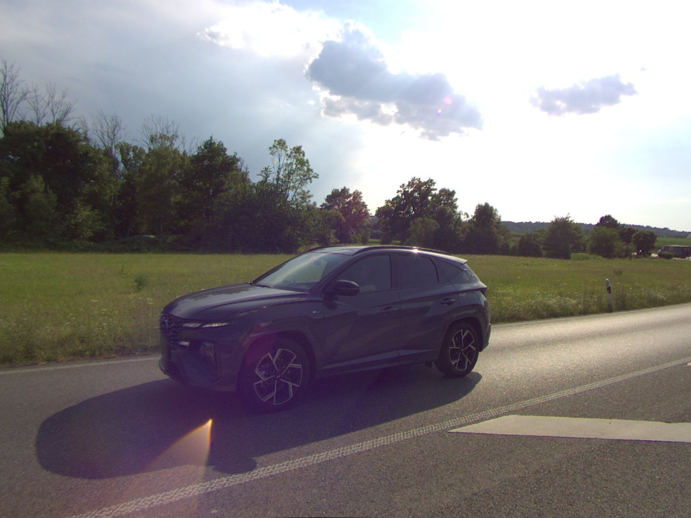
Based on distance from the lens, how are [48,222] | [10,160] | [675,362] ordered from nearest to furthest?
1. [675,362]
2. [10,160]
3. [48,222]

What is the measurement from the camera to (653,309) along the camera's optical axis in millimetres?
14533

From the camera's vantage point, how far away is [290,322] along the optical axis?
14.4 ft

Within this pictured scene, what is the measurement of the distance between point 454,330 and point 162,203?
48.7 metres

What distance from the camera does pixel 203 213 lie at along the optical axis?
4954 centimetres

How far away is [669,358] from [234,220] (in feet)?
143

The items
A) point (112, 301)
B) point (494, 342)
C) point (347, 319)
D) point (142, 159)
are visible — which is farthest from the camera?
point (142, 159)

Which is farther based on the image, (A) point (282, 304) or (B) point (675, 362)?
(B) point (675, 362)

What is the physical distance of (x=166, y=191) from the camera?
46360 mm

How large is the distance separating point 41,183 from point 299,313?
46.7m

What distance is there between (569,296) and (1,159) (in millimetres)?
46444

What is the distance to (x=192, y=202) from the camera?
160 feet

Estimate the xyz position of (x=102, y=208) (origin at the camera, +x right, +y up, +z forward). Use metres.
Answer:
(-29.98, 6.03, 51.24)

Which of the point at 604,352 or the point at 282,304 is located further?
the point at 604,352

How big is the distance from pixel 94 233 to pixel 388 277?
56049 millimetres

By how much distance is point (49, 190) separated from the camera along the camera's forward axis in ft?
133

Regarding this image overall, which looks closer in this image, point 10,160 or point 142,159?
point 10,160

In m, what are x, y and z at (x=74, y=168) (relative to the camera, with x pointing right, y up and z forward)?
(-27.95, 8.93, 42.78)

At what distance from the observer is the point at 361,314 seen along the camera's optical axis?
15.2 feet

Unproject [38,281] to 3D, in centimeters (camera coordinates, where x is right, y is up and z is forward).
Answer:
(-958, -69, 1285)

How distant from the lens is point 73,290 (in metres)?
11.3

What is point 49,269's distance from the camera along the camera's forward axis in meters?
16.9

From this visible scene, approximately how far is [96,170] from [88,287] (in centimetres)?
3770
